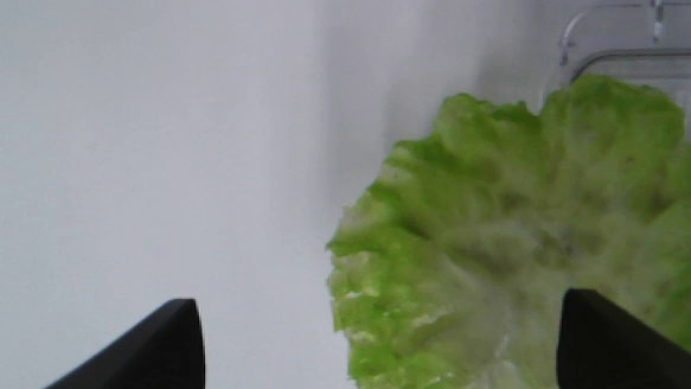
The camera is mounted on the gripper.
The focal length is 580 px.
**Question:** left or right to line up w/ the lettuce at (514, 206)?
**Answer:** right

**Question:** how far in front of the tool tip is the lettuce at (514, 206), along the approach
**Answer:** 1.7 centimeters

